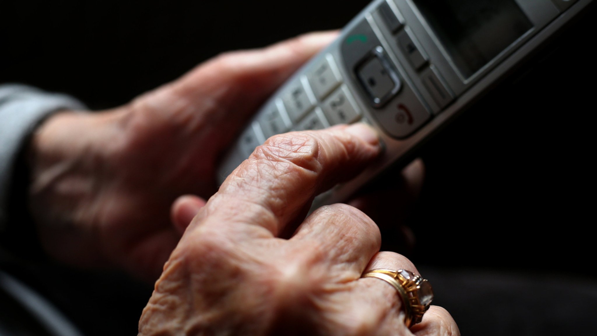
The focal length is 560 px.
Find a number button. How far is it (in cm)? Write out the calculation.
Location: (324, 77)
Endpoints: (318, 99), (331, 55)
Span in the image = sqrt((331 - 318)**2 + (99 - 55)**2) = 46 px
Real span ~ 1.5 cm
Distance from the camera = focal length * real span / span in the image = 560 * 1.5 / 46 = 18.3 cm
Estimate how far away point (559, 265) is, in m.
0.242
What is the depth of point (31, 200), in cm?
24.1
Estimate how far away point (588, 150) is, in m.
0.221
